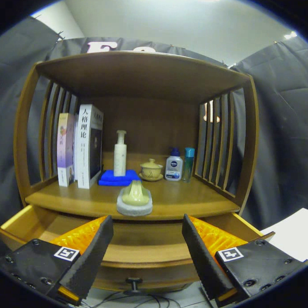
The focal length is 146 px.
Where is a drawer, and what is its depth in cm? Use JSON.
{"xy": [130, 243], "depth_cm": 29.6}
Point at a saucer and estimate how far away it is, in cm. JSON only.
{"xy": [151, 180], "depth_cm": 50.3}
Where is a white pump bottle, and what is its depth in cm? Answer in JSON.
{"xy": [120, 153], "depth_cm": 49.1}
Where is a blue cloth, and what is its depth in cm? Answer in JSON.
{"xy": [117, 181], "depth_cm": 44.5}
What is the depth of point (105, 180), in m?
0.43
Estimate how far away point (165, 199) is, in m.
0.36
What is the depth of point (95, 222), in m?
0.12
